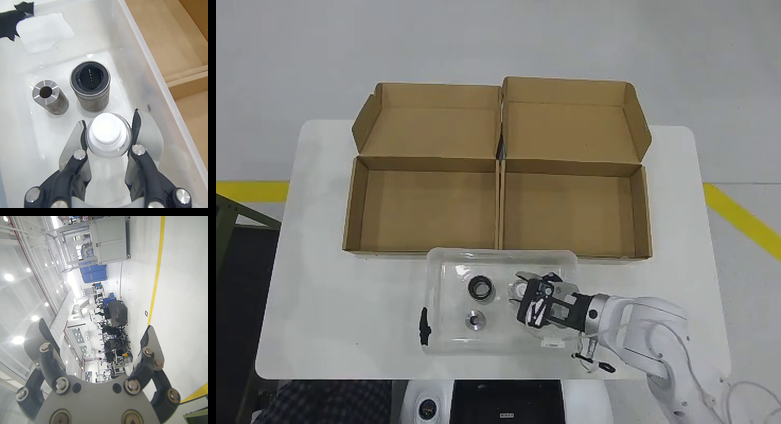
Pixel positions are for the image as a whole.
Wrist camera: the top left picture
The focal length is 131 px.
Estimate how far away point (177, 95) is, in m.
0.21
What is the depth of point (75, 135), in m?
0.11
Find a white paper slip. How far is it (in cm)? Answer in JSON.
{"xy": [46, 33], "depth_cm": 18.8}
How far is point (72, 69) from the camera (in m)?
0.25
